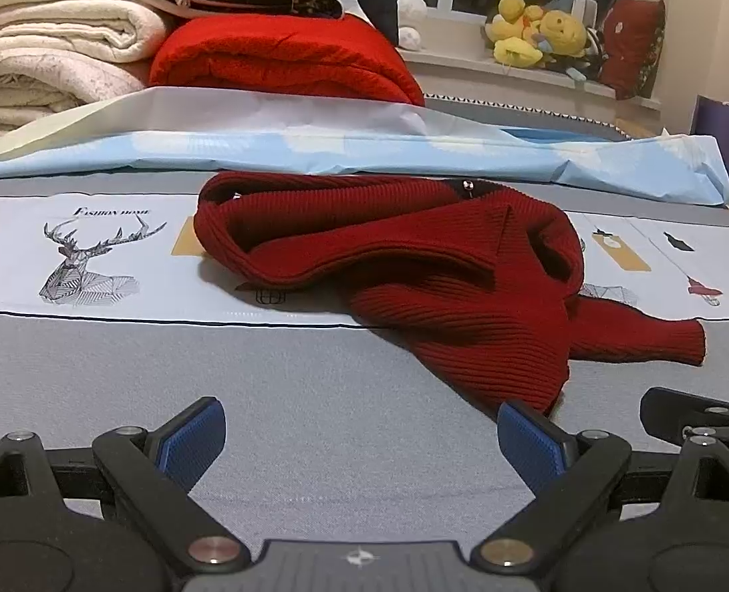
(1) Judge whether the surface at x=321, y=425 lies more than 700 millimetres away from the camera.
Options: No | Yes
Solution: No
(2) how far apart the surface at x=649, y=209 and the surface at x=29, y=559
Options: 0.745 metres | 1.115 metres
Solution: 1.115 metres
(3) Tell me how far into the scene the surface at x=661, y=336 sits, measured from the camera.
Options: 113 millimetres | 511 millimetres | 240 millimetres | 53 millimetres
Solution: 511 millimetres
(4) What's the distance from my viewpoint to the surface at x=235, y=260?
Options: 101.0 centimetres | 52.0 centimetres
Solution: 52.0 centimetres
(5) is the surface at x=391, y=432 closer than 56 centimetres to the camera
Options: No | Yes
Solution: Yes
